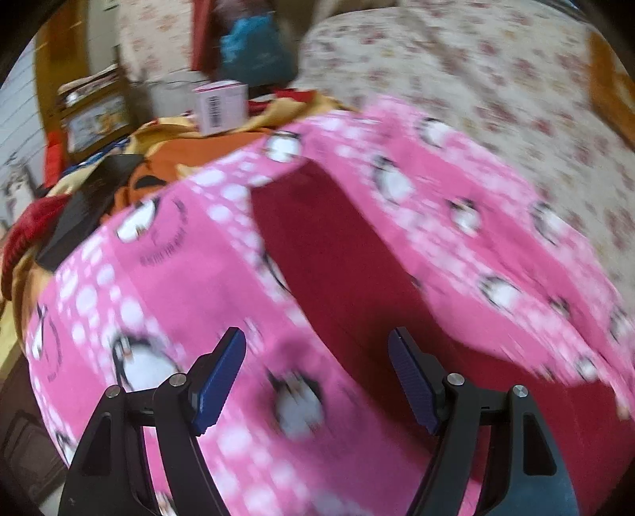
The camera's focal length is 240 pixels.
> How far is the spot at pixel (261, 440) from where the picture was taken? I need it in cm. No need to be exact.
It's about 12 cm away.
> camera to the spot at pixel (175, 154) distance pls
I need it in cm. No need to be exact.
I'd say 19 cm.
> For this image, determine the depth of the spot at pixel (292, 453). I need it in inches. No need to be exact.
5 in or so.
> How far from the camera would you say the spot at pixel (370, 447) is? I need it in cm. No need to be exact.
Approximately 12 cm.
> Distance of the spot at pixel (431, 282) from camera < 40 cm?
yep
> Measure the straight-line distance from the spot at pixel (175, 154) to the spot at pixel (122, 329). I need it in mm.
Around 167 mm.
